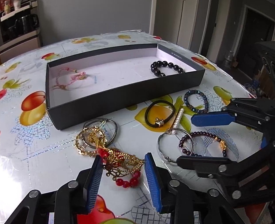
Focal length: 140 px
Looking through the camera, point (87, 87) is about 0.231 m away.
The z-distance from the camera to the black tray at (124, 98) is 0.189 m.
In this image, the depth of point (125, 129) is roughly 0.175 m.
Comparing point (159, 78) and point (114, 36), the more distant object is point (114, 36).
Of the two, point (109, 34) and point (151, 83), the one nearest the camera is point (151, 83).
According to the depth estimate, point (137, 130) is 0.175 m from the camera.
